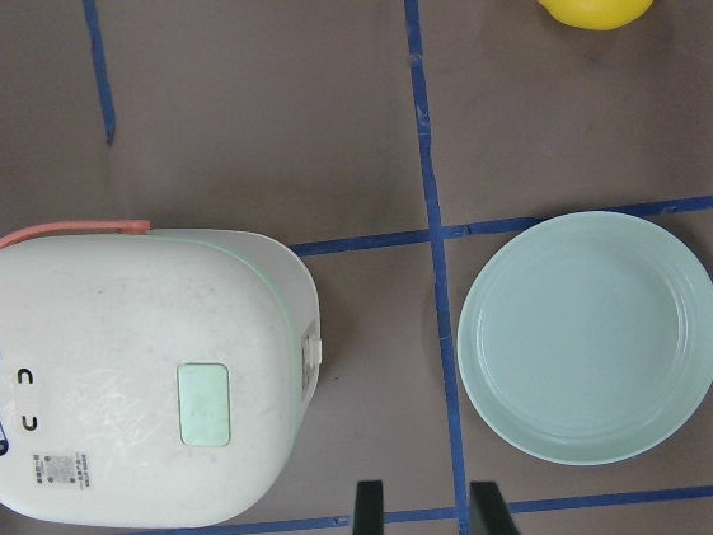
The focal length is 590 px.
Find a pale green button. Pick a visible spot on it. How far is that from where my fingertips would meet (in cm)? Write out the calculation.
Where the fingertips would meet: pixel (424, 517), depth ≈ 16.0 cm
Pale green button: pixel (202, 381), depth ≈ 30.1 cm
Ahead = object depth − fingertip depth = 30.1 − 16.0 = 14.1 cm
Right of the fingertips ≈ -10.3 cm
Down from the fingertips ≈ -1.8 cm
Total distance = √(ahead² + right² + down²) = √(14.1² + (-10.3)² + (-1.8)²) = 17.6 cm
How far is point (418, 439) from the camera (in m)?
0.501
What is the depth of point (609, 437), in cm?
47.8
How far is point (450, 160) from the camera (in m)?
0.459
